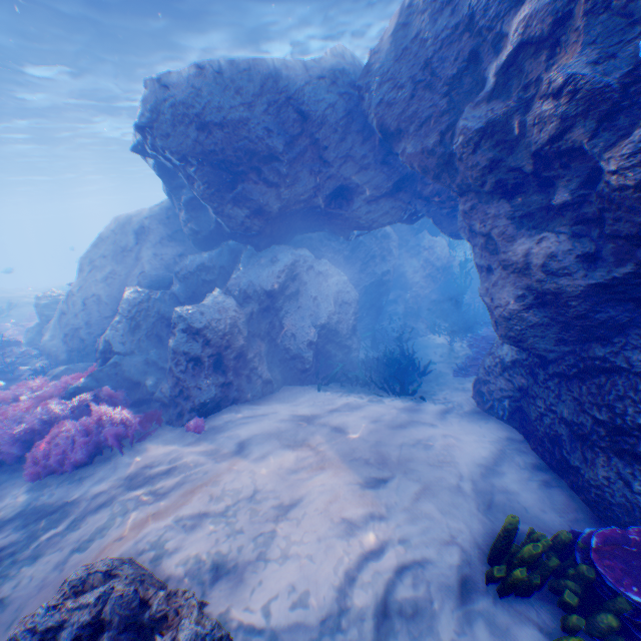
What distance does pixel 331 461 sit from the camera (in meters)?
4.81

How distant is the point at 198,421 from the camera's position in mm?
6125

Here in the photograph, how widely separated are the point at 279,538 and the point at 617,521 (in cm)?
420

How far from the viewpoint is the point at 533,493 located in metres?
4.48

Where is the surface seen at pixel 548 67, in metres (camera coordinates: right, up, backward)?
(2.84, 3.15, -3.99)

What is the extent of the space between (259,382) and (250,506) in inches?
159

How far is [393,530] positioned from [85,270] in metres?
11.5

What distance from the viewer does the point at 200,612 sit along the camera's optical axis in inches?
90.4

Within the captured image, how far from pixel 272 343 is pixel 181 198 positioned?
15.7 feet

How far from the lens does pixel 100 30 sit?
1160 cm

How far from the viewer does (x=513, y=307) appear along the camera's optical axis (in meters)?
5.32

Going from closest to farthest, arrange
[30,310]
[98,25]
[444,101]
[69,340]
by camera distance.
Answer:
[444,101], [69,340], [98,25], [30,310]

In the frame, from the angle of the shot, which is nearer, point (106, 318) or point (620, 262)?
point (620, 262)

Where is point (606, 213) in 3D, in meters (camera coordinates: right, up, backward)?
(3.45, 1.29, -3.87)

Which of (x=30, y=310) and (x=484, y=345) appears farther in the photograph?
(x=30, y=310)

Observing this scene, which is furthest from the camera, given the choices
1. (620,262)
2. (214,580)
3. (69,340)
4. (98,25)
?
(98,25)

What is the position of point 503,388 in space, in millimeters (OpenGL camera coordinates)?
(3718, -1375, -6520)

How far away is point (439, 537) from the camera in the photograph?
147 inches

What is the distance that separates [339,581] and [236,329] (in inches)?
214

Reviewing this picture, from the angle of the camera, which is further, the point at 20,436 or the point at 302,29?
the point at 302,29

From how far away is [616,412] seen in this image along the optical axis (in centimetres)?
412

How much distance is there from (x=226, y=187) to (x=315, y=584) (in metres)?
7.60

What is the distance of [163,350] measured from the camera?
7910mm
